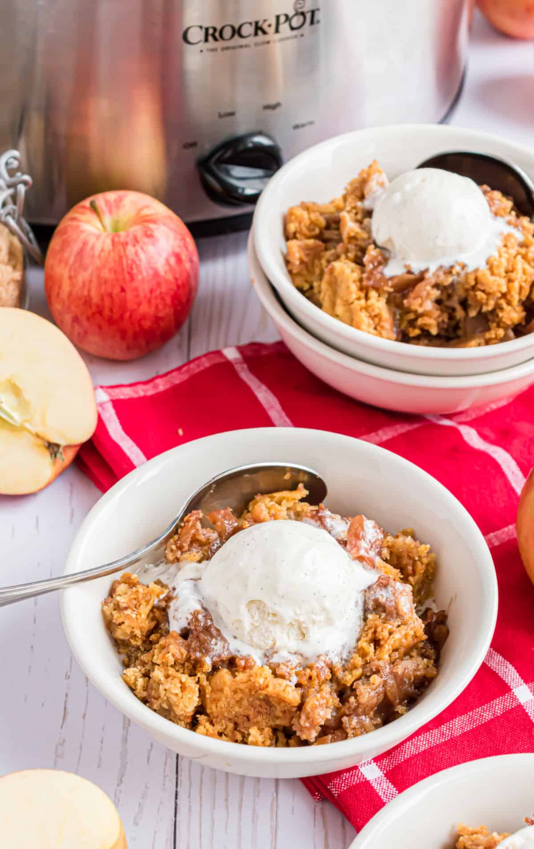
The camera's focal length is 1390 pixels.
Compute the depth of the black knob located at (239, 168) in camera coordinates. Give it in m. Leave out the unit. 0.674
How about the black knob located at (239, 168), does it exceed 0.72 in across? yes
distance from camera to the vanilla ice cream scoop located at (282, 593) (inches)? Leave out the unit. 19.6
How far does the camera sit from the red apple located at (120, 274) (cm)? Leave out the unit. 63.7
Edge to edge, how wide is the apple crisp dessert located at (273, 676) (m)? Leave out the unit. 0.121
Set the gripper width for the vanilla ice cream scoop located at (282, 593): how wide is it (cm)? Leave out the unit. 6.7
